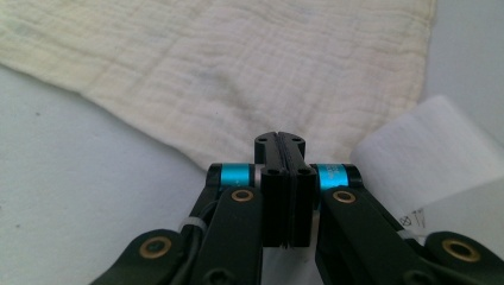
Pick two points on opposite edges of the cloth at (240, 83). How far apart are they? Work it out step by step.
Physical size ≈ 20.4 cm
Edge pixels: (51, 83), (421, 83)
Size in the image = 421 - 51 = 370 px
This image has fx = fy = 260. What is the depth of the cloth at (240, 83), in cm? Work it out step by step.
Depth = focal length × physical size / size in the image = 260 × 20.4 / 370 = 14.3 cm
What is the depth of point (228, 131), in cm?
12.6
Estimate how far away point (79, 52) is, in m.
0.151
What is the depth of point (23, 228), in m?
0.104
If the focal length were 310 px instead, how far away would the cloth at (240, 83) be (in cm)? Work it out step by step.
Depth = focal length × physical size / size in the image = 310 × 20.4 / 370 = 17.1 cm
